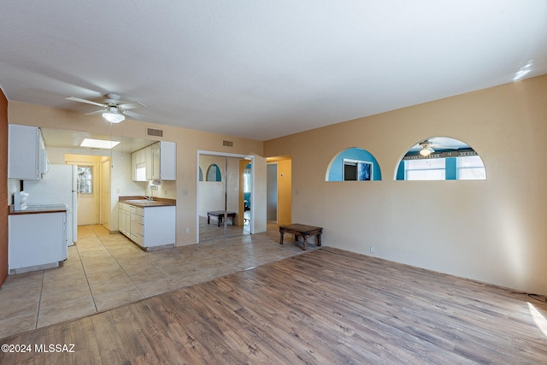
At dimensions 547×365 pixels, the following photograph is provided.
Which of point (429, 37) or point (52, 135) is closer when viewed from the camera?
point (429, 37)

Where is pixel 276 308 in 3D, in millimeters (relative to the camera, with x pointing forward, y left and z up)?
(2639, -34, -1429)

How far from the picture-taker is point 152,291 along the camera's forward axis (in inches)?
120

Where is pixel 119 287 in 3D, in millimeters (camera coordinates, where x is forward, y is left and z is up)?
(3148, 2093, -1426)

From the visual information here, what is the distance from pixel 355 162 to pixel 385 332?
531cm

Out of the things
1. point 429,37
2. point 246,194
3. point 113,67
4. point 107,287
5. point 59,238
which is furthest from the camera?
point 246,194

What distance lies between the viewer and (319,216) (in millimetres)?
5426

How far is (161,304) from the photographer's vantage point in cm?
271

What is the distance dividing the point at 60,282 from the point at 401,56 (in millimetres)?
5232

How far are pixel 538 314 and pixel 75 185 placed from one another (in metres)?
7.96

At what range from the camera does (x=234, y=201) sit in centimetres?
652

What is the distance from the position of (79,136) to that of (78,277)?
9.24 ft

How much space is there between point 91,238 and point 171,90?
16.3ft

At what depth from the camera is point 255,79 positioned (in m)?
2.95

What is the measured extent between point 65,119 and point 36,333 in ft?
11.3

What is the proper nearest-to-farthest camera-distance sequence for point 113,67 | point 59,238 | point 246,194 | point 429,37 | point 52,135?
point 429,37, point 113,67, point 59,238, point 52,135, point 246,194

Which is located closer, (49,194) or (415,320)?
(415,320)

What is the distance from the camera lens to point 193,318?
243cm

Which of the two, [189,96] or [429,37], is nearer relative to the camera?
[429,37]

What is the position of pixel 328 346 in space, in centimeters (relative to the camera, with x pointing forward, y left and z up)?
(201, -48, -142)

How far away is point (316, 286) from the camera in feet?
10.5

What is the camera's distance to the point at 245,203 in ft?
24.1

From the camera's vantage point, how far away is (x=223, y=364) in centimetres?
180
